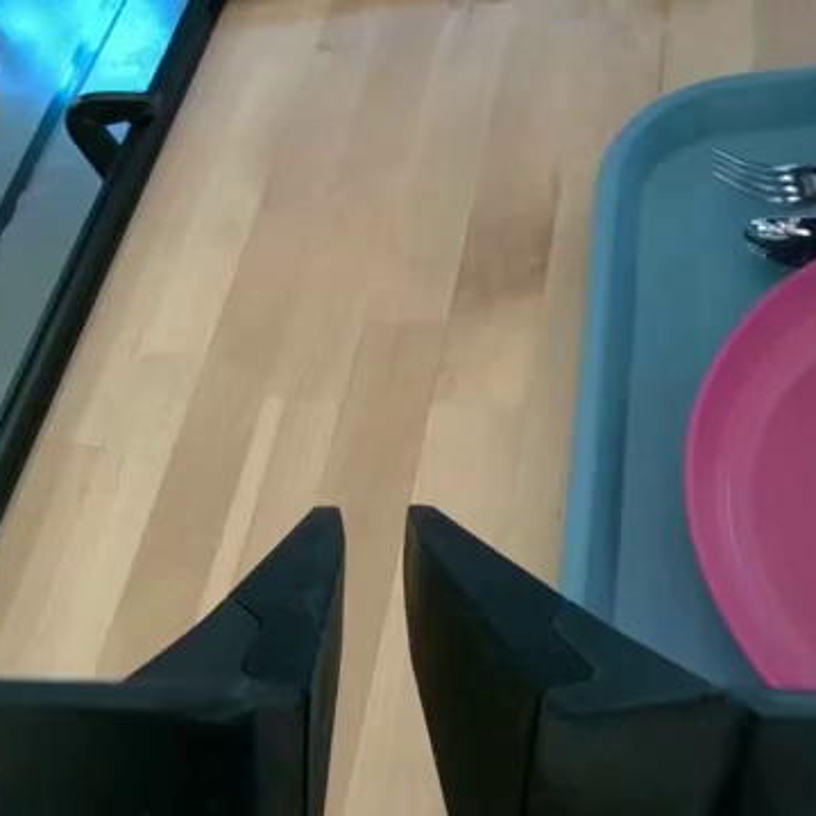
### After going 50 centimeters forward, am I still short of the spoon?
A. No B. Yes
A

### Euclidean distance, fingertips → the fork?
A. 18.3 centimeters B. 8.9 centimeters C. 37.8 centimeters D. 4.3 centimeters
C

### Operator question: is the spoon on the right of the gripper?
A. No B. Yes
B

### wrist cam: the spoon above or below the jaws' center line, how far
1.6 centimeters up

